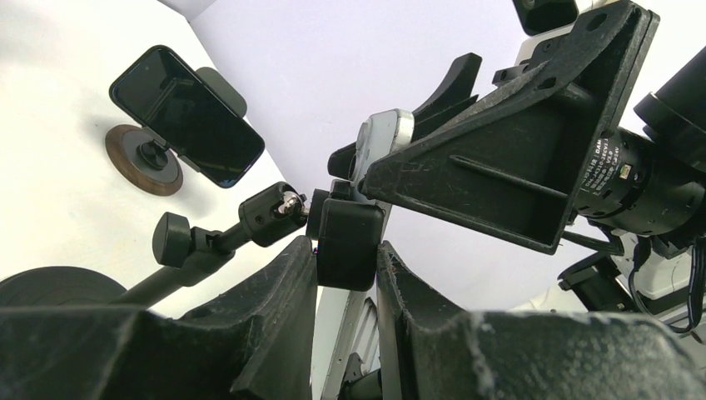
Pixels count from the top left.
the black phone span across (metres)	0.07
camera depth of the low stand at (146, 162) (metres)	0.40
